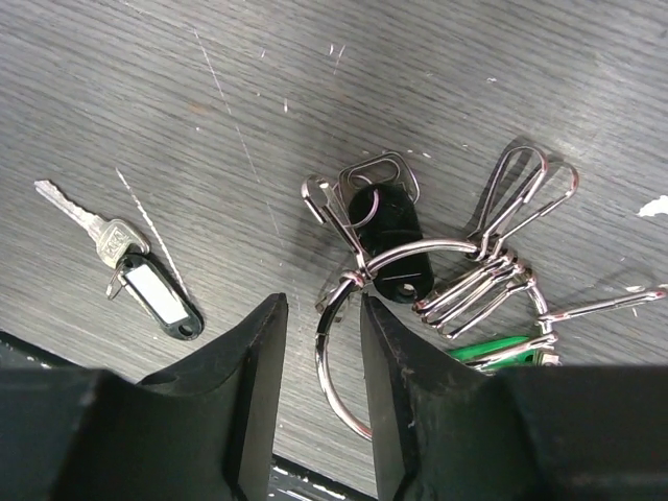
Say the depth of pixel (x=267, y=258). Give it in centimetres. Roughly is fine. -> Pixel (x=267, y=258) is at a depth of 16 cm.
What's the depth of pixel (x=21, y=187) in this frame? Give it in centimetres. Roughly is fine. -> Pixel (x=21, y=187) is at a depth of 17 cm.
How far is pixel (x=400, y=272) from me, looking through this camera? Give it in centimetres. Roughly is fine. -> The distance between the lens and pixel (x=400, y=272) is 14 cm.
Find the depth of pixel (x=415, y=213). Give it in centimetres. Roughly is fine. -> Pixel (x=415, y=213) is at a depth of 13 cm.
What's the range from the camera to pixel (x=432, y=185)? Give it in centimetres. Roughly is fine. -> Pixel (x=432, y=185) lies at roughly 13 cm from the camera.
